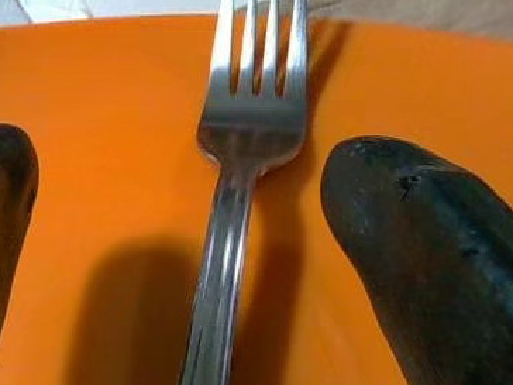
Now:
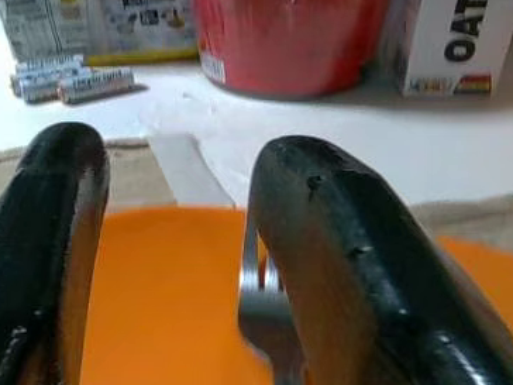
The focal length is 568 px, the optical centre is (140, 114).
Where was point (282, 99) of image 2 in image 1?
out of view
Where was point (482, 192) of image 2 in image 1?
out of view
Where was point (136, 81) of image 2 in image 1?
out of view
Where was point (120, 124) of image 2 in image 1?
out of view
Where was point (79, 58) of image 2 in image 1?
out of view
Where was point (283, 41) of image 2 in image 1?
out of view
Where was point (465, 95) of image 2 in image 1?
out of view
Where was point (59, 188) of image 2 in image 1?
on the gripper
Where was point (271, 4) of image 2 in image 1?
out of view
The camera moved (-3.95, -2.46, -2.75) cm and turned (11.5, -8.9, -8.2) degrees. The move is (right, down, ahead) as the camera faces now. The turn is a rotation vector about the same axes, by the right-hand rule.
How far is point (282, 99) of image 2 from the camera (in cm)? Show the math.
Same point in image 1: out of view, so can't triangulate
Depth: about 31.9 cm
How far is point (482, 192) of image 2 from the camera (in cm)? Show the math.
Same point in image 1: out of view, so can't triangulate
Depth: about 22.5 cm
